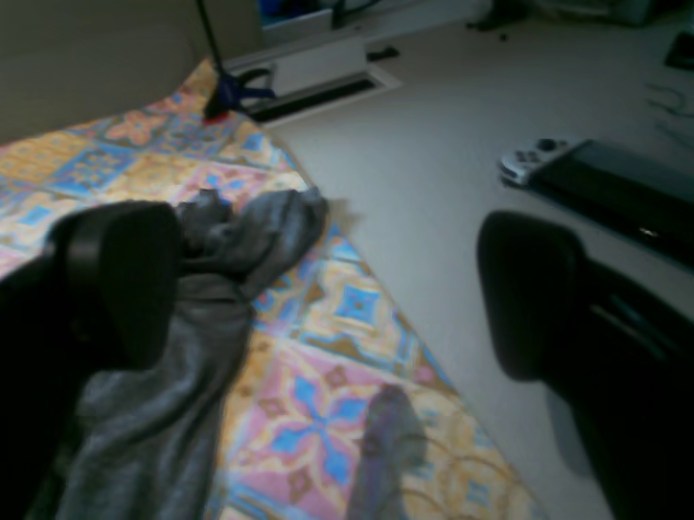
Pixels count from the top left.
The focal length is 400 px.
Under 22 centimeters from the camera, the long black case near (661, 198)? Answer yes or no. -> no
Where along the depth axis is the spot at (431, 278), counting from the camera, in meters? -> 0.302 meters
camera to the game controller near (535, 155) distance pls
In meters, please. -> 0.367 meters
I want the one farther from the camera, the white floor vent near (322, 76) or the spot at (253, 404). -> the white floor vent near (322, 76)
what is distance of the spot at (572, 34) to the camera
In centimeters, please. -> 61.5 centimeters
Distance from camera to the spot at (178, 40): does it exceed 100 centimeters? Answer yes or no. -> no
